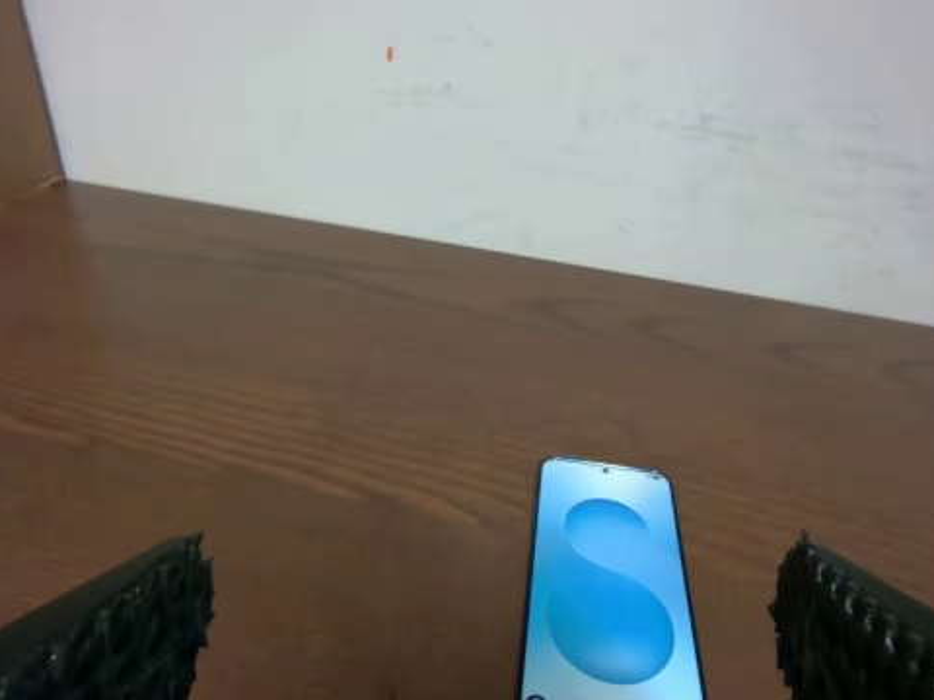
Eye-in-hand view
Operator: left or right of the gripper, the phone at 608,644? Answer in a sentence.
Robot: With the gripper as reference, the phone at 608,644 sits to the right.
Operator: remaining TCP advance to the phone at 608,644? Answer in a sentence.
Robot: Projected onto the approach axis, the distance from the fingertips to the phone at 608,644 comes to 11.2 centimetres.
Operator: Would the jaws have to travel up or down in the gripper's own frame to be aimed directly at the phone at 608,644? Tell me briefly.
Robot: Move the gripper down.
